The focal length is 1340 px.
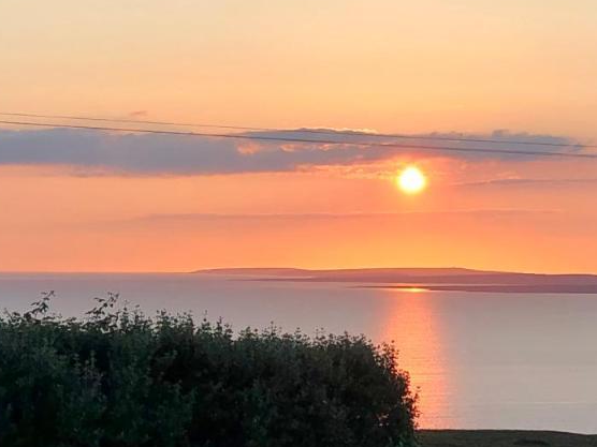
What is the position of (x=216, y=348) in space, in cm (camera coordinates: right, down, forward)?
(-142, 219, 2354)

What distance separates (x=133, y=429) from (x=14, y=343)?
230cm

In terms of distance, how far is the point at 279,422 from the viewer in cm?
2315

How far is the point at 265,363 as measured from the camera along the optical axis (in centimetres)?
2354

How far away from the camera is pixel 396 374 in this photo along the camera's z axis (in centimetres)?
2530

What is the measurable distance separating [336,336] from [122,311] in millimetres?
5035

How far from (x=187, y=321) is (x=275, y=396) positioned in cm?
228

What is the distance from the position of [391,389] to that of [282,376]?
8.15 feet

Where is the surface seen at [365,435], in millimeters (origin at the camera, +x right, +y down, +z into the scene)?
(1224, 3872, 24374)

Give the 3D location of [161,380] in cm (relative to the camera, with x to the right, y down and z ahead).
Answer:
(-226, 261, 2260)

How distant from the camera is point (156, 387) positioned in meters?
22.4

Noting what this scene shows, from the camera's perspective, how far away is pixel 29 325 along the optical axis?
73.4ft

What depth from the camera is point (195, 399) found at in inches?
897

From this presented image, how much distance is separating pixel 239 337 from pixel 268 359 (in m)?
1.03

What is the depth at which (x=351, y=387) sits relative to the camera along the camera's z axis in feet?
80.5

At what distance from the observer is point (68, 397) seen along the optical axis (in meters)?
20.8

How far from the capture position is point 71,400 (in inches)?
819
